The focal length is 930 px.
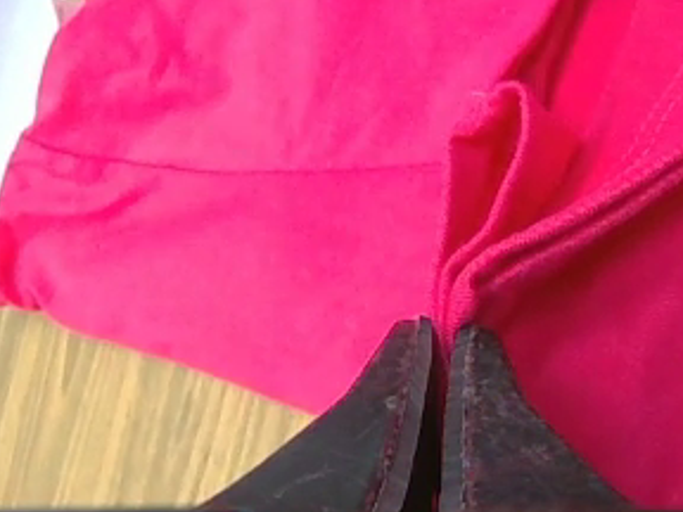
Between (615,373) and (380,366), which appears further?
(615,373)

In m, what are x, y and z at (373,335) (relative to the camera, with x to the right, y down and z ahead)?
(0.010, 0.023, 0.278)

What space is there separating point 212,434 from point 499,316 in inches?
8.04

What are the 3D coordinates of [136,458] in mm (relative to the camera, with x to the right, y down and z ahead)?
(-76, 76, 366)

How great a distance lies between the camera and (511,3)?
0.837 feet

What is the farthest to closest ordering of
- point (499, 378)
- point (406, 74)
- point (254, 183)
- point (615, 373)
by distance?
point (254, 183) > point (406, 74) > point (615, 373) > point (499, 378)

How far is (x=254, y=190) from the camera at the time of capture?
1.028 feet

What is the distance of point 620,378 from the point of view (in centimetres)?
17.5

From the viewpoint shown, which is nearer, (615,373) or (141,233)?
(615,373)

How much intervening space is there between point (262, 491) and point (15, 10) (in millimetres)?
401

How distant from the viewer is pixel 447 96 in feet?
0.871

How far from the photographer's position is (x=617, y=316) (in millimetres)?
173

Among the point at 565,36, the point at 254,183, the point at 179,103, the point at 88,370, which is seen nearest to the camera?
the point at 565,36

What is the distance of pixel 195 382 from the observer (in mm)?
347

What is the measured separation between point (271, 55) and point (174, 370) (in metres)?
0.122

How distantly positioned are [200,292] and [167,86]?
7.6 cm

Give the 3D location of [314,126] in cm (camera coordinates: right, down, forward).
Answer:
(-0.8, -4.1, 30.0)

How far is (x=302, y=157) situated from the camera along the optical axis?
0.301 m

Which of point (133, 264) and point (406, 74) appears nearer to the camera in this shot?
point (406, 74)

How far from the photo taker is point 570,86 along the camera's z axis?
0.246m

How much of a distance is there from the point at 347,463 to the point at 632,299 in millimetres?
100

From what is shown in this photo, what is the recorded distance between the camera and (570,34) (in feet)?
0.813

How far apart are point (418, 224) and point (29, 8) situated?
0.835ft
